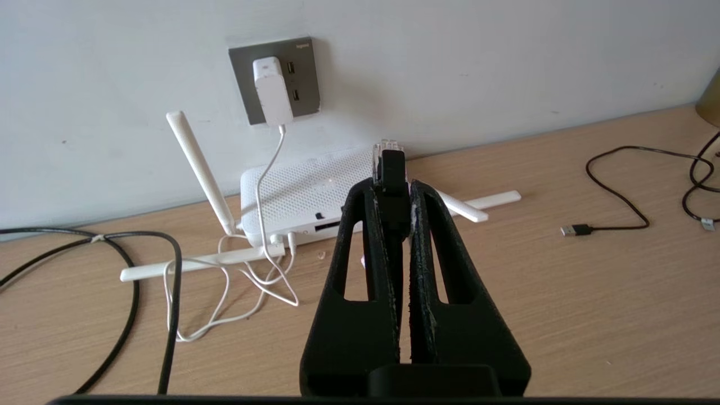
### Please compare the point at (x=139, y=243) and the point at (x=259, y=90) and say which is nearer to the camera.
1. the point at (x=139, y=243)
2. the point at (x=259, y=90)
2

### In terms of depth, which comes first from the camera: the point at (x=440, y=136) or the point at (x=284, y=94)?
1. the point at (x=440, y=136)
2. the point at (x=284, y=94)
2

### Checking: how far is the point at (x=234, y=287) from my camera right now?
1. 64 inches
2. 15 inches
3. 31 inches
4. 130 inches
2

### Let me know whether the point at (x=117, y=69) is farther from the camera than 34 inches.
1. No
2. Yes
1

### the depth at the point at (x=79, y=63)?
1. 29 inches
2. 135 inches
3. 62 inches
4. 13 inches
4

